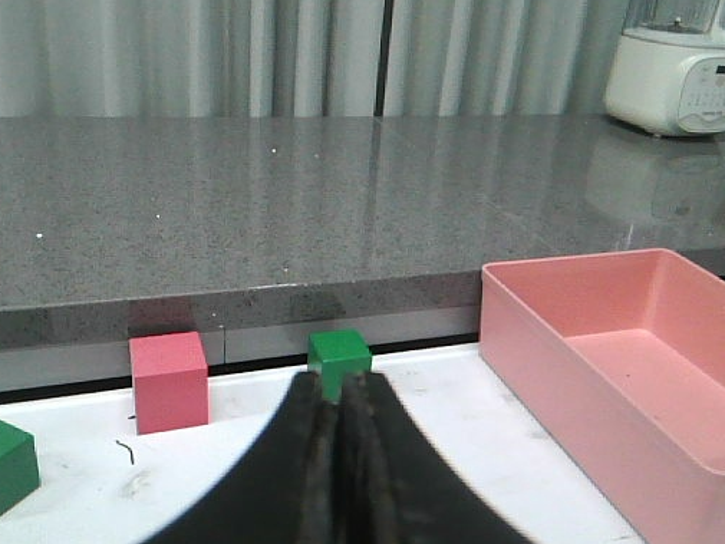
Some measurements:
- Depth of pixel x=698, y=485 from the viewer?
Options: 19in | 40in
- 19in
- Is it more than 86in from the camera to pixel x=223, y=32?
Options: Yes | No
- No
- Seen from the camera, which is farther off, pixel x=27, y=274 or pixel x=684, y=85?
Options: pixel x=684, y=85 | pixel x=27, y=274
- pixel x=684, y=85
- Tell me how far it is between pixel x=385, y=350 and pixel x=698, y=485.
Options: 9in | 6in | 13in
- 13in
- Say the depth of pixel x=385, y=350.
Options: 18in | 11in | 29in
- 29in
